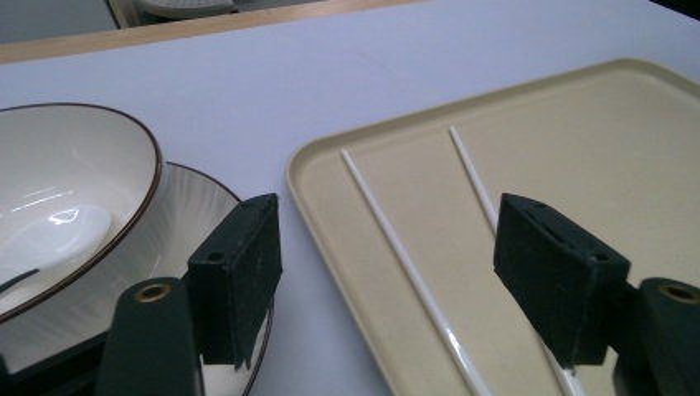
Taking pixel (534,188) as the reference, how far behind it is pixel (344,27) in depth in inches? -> ~6.0 in.
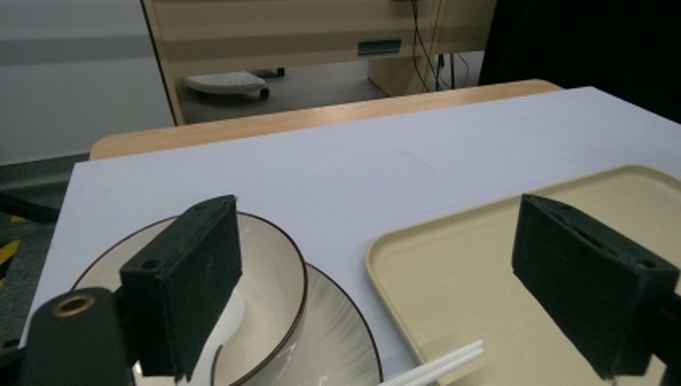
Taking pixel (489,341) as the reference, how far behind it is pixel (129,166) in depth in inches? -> ~5.3 in.
